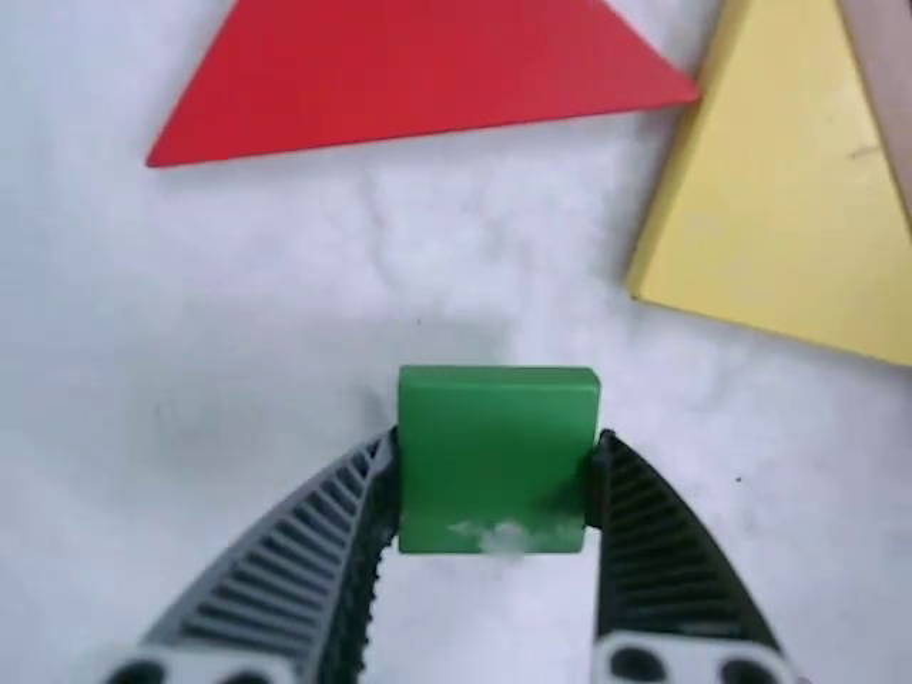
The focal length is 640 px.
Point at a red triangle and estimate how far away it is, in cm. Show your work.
Position in the image: (415, 73)
Edge pixels: (186, 86), (638, 32)
Span in the image = √((638 - 186)² + (86 - 32)²) = 455 px
Physical span ≈ 7.3 cm
Distance from the camera = focal length × physical span / span in the image = 640 × 7.3 / 455 = 10.3 cm
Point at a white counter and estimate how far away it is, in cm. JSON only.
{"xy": [215, 358], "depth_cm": 13.4}
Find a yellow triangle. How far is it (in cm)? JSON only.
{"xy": [798, 187], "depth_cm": 11.1}
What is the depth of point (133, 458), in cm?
14.4
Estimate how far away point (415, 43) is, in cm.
10.3
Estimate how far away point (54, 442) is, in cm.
14.2
